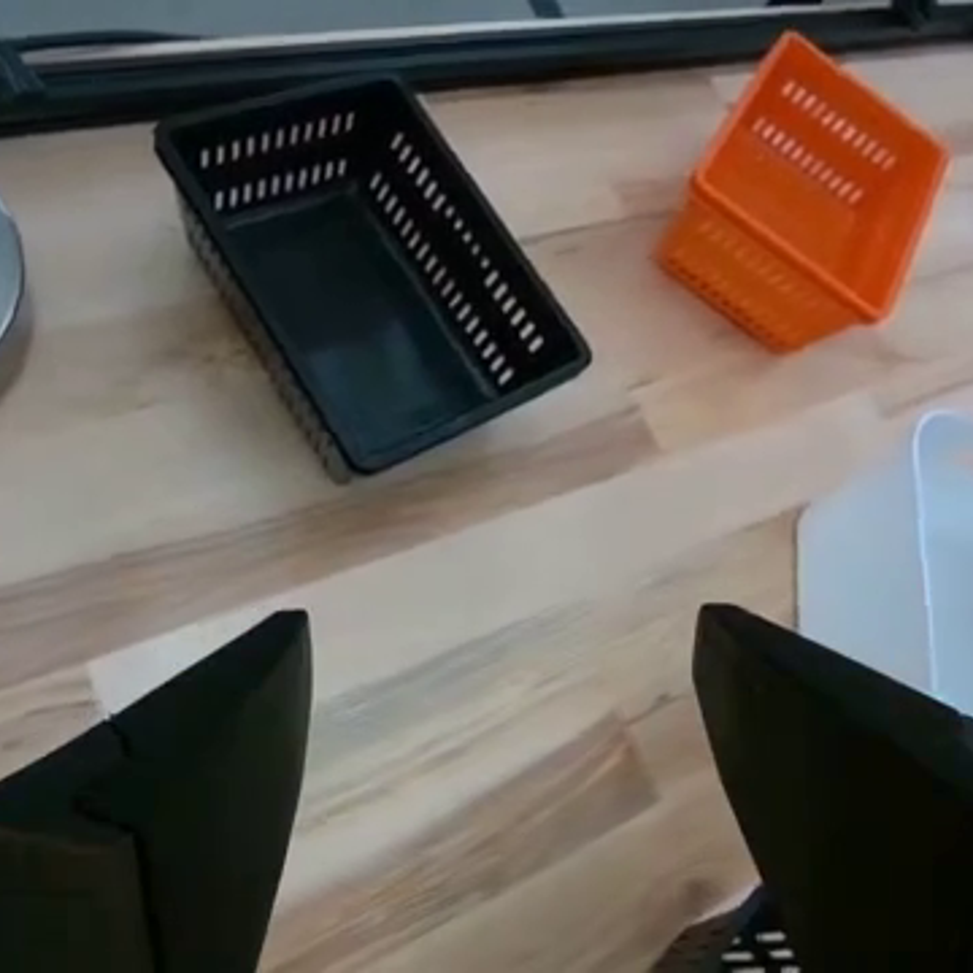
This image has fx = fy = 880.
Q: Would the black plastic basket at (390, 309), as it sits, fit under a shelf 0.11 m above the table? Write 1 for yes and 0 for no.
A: 1
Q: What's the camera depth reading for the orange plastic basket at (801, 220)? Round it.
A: 0.51 m
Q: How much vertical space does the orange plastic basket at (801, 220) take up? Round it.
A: 0.06 m
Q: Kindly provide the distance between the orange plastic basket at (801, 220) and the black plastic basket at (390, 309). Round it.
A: 0.28 m
